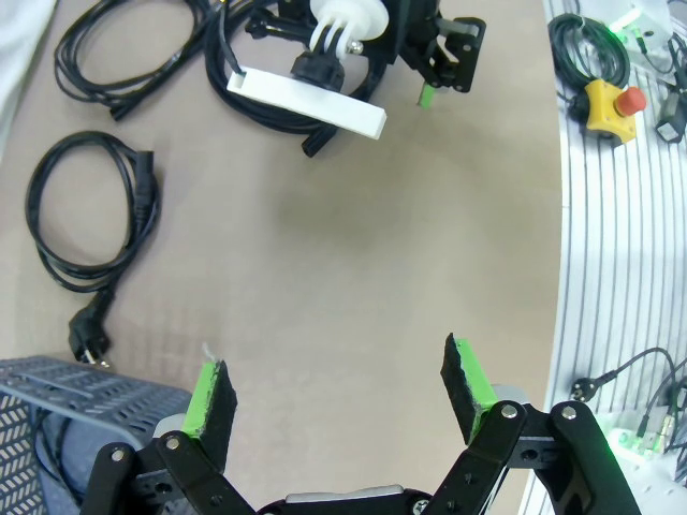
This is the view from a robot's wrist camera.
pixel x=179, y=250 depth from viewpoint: 12.3in
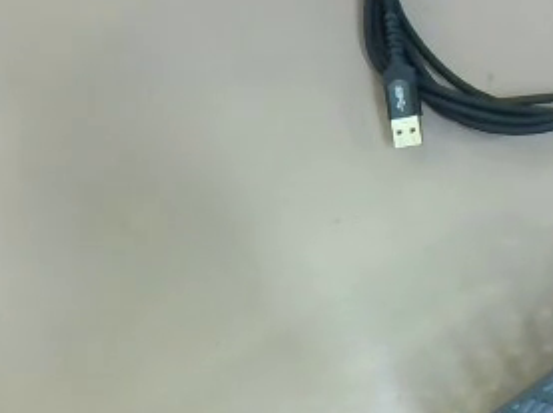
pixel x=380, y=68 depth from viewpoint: 12.4in
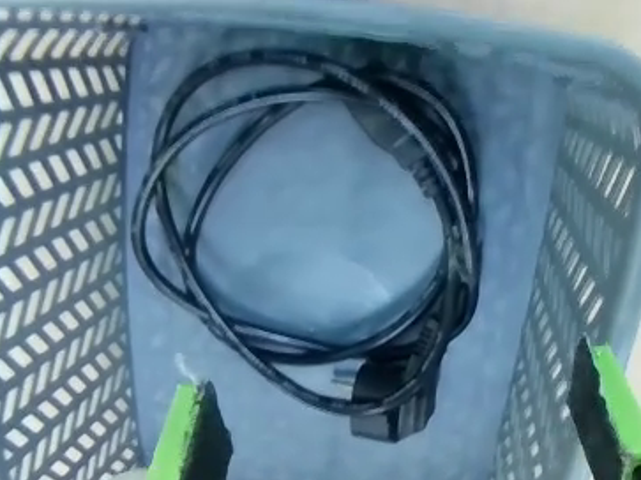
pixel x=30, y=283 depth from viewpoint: 9.8in
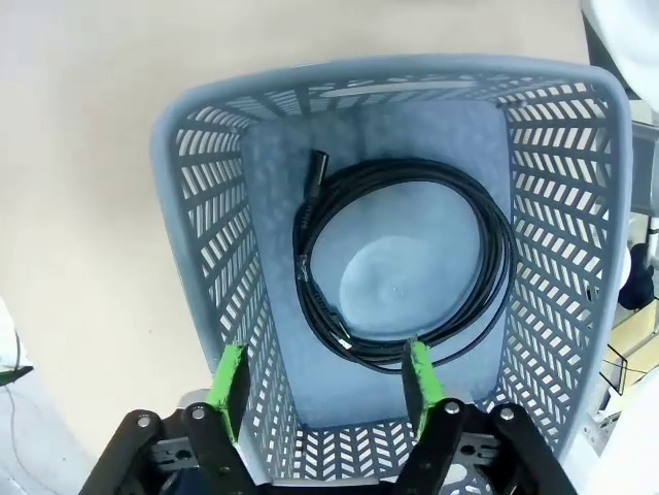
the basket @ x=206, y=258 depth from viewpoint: 6.6in
